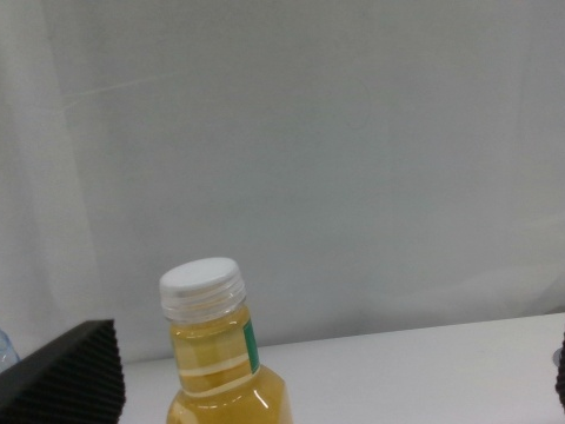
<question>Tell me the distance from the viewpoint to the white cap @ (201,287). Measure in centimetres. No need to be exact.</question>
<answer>about 24 centimetres</answer>
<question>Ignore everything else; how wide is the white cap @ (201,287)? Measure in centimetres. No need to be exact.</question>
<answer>about 4 centimetres</answer>
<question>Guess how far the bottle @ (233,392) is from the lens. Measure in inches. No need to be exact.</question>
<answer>about 10 inches</answer>
